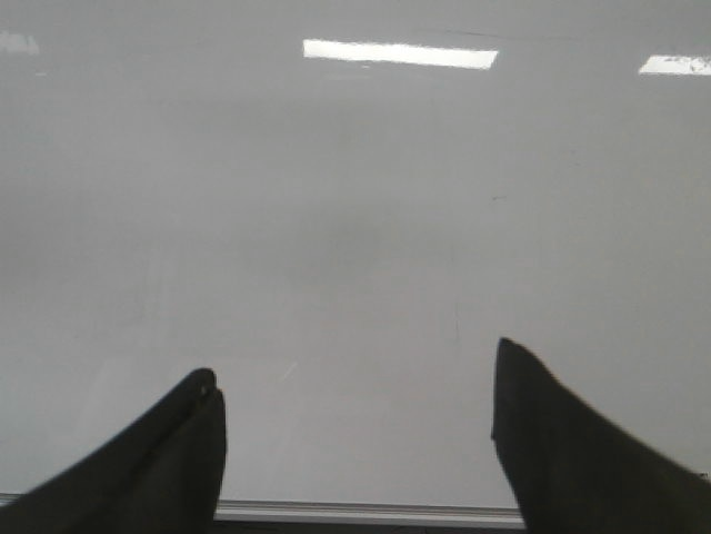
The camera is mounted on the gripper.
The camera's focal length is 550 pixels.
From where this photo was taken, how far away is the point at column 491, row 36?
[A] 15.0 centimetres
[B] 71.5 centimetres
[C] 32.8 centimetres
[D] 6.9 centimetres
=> C
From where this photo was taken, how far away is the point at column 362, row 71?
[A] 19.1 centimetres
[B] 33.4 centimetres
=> B
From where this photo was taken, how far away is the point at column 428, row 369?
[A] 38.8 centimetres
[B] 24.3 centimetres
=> A
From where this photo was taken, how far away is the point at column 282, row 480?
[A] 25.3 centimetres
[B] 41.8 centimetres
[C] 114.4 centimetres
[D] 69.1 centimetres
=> B
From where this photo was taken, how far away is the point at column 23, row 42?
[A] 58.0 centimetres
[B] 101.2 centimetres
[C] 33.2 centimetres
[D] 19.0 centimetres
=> C
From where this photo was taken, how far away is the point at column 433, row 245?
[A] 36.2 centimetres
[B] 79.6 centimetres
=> A
